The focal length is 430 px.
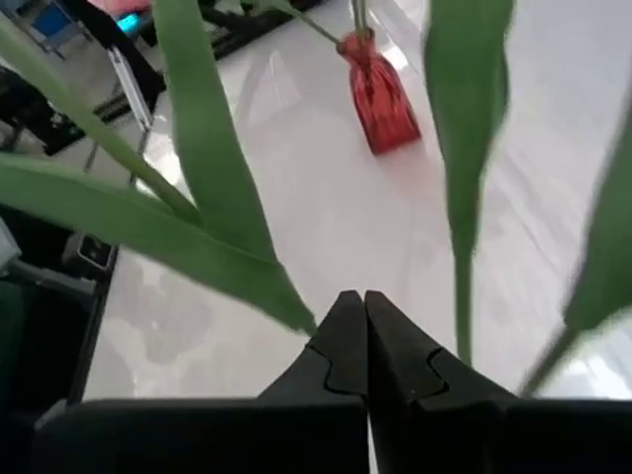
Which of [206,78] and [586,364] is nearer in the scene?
[206,78]

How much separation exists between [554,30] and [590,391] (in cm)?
37.2

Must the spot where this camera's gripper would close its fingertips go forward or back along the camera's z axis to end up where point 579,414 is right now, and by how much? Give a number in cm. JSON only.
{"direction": "back", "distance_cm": 7.5}

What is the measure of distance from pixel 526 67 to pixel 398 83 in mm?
139

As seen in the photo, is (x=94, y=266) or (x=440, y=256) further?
(x=94, y=266)

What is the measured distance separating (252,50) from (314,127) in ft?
1.044

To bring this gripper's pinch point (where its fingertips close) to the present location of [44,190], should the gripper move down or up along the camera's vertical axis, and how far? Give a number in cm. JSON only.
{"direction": "up", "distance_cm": 2.9}

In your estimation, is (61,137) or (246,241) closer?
(246,241)

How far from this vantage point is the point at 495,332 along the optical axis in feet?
0.939

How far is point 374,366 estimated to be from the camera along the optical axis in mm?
83

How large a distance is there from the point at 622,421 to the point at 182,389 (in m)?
0.388

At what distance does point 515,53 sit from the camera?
0.444 meters

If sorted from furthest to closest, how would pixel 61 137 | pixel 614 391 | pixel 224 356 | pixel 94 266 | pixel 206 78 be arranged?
pixel 61 137 > pixel 94 266 > pixel 224 356 > pixel 614 391 > pixel 206 78

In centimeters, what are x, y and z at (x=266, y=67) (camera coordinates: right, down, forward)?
(-7.9, -27.2, 68.3)

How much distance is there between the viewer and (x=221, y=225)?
103 mm

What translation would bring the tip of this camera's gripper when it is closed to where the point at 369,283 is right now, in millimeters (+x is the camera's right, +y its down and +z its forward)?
(33, 20, 245)

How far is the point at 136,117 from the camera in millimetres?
757

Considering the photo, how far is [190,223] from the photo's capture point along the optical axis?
0.332 feet

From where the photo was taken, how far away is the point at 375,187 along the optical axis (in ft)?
1.368

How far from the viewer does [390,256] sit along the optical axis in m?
0.362

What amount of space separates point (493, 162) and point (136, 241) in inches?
13.56

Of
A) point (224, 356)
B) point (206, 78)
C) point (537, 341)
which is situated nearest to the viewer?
point (206, 78)

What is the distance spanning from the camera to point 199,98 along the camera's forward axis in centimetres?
9.7

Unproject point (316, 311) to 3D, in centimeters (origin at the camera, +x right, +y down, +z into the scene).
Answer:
(0.1, 6.3, 36.1)

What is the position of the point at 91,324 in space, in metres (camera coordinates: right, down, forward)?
(-0.255, 0.099, 0.483)

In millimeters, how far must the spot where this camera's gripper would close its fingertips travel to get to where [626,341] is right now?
227

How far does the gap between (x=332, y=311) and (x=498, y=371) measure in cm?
22.5
